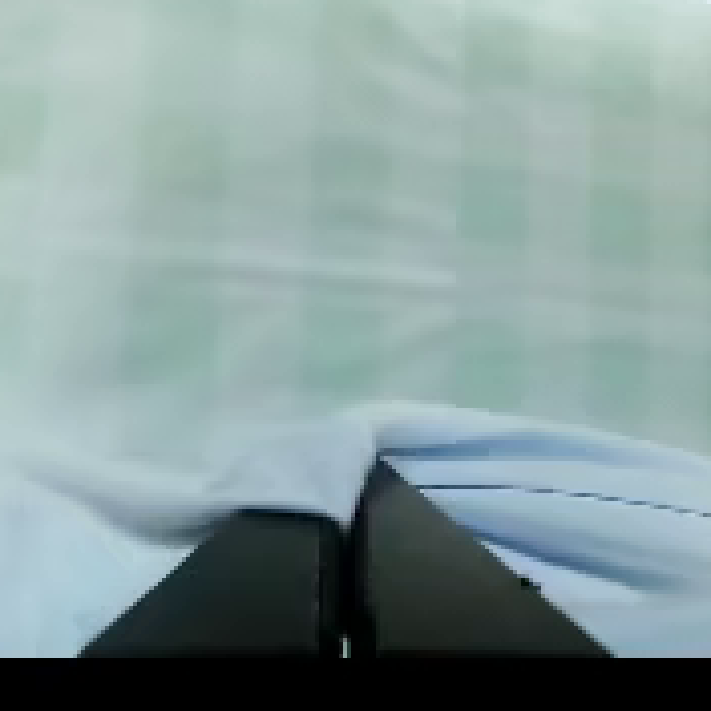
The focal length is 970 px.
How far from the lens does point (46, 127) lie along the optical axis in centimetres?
38.0

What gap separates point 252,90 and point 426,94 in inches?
3.22

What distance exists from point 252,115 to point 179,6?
5.4cm

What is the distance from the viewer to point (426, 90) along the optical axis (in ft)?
1.449

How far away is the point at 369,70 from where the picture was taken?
0.433 meters

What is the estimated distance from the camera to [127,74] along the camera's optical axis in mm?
394

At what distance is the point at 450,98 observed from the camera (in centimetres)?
44.6

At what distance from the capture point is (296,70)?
0.421 meters

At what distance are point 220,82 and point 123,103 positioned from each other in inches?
1.66

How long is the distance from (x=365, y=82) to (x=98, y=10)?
11.7cm

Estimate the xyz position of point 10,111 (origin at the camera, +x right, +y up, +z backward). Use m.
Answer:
(-0.134, 0.095, -0.376)

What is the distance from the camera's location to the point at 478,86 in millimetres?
451

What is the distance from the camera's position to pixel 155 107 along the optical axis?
39.7cm

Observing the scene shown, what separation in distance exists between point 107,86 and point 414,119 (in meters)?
0.135

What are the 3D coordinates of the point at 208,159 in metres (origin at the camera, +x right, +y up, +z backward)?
(-0.061, 0.081, -0.401)

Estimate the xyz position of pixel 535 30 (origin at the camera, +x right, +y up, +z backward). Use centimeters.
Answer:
(8.7, 15.7, -46.4)

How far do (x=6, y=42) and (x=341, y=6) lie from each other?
0.145 meters

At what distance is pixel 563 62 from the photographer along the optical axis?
1.535 feet
